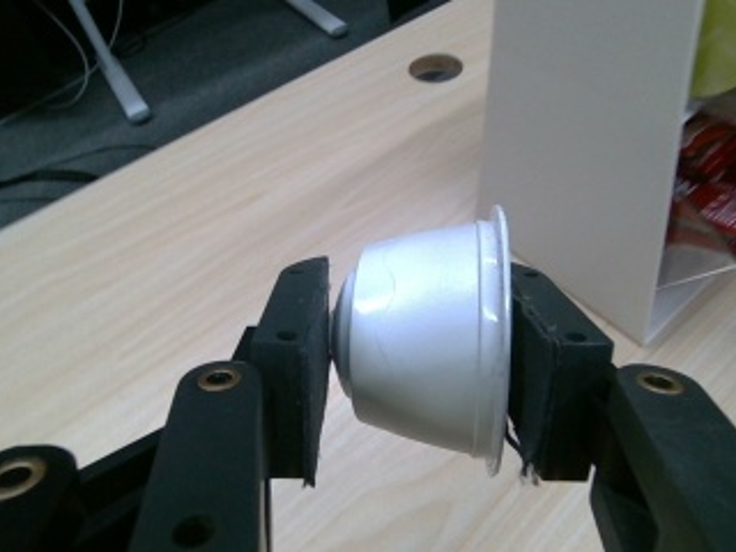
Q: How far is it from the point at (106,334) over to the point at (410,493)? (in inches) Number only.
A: 8.3
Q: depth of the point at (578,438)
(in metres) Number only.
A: 0.078
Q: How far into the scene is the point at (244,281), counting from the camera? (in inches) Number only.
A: 13.0
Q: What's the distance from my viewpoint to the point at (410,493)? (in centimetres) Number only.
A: 23.8
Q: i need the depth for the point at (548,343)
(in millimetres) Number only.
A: 75
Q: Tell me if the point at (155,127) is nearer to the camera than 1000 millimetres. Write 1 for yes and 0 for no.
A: 0
